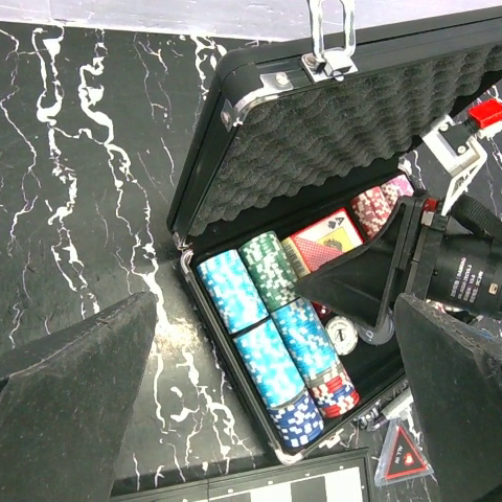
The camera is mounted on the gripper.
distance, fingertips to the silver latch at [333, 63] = 11.8 centimeters
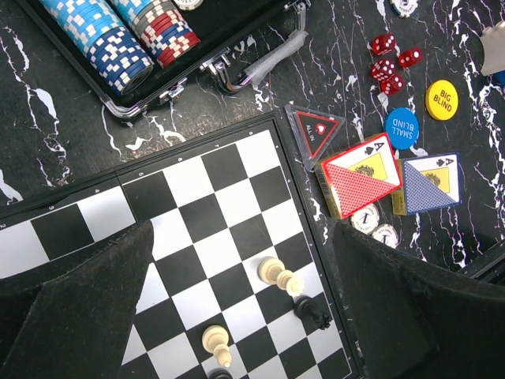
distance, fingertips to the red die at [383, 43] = 31.0 centimeters
